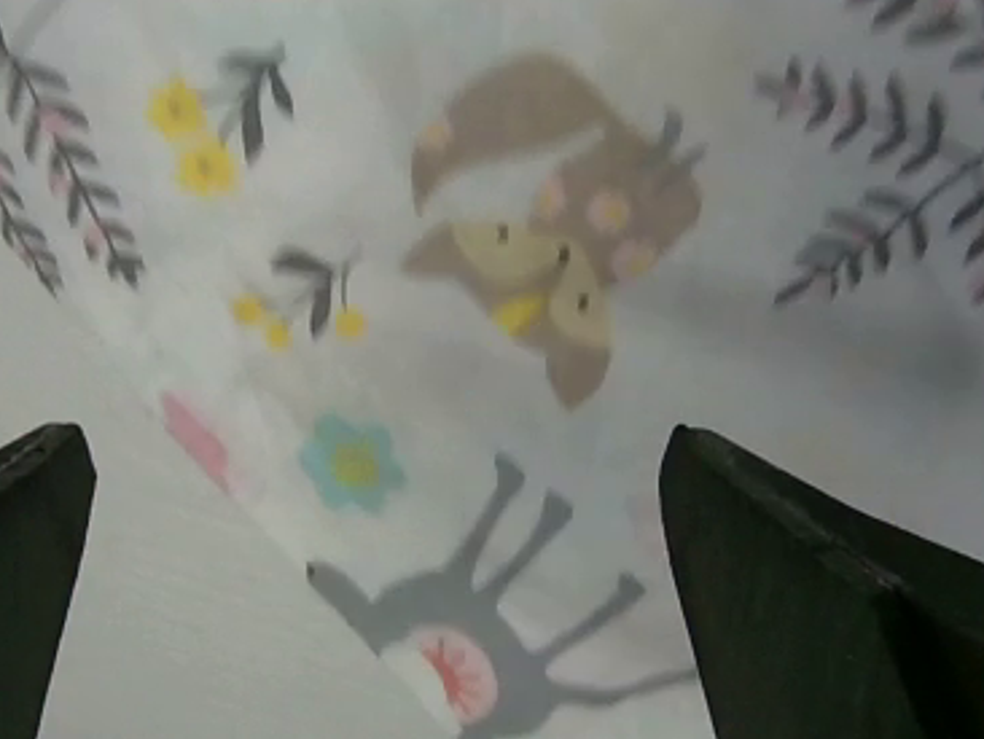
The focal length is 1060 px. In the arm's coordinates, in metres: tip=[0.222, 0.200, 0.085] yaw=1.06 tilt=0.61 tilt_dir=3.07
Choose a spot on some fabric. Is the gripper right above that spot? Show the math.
Fabric: pixel (506, 68)
Spot straight below the gripper: (484, 286)
Gap right in the image ≈ 0.004 m
Gap up in the image ≈ 0.044 m
Image right, in the arm's axes = (cos(yaw), sin(yaw)) = (cos(1.06), sin(1.06)) = (0.489, 0.872)
Image up, in the arm's axes = (-sin(yaw), cos(yaw)) = (-0.872, 0.489)
Move = gap right * image right + gap up * image up = 0.004 * (0.489, 0.872) + 0.044 * (-0.872, 0.489) = (-0.036, 0.025) m
New position = tip + move = (0.222, 0.200) + (-0.036, 0.025) = (0.186, 0.225) m
Distance to move = sqrt((-0.036)^2 + 0.025^2) = 0.044 m
Lined up (within 0.02 m)? 0.044 >= 0.02, so no
